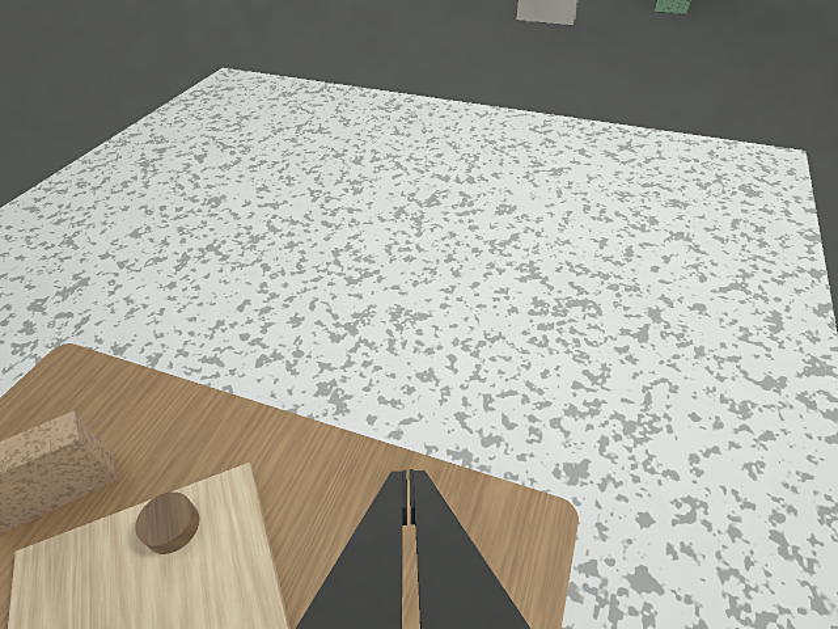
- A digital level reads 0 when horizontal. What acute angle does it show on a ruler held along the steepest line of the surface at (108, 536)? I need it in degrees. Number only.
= 0
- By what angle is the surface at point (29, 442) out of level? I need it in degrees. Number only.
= 0
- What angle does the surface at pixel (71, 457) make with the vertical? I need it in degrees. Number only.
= 0
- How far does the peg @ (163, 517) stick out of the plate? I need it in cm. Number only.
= 1.3
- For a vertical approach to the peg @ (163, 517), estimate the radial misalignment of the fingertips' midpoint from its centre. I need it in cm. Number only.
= 15.5
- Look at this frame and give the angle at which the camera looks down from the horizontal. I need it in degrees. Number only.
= 46
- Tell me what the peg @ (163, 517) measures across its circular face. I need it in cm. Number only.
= 3.1
